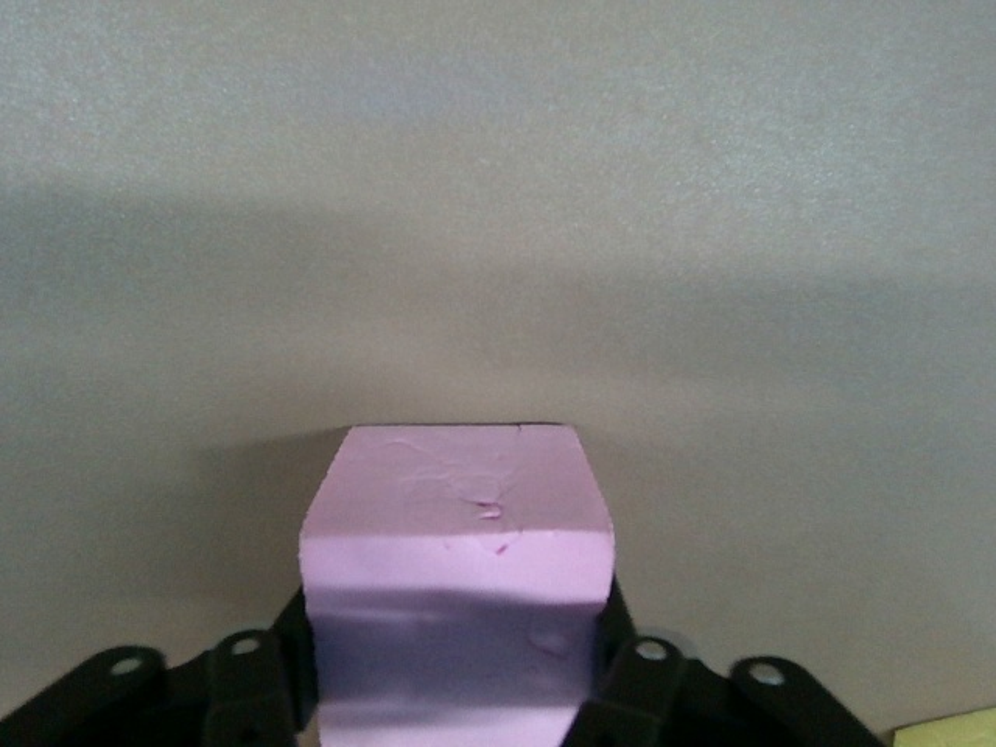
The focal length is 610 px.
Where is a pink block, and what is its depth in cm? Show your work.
Position in the image: (458, 545)
Edges: (304, 585), (609, 585)
Size in the image = 609 - 304 = 305 px
True size: about 6.2 cm
Distance from the camera = focal length * true size / size in the image = 610 * 6.2 / 305 = 12.4 cm
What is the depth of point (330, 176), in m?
0.152
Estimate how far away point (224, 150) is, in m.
0.147
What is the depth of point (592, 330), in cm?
17.0
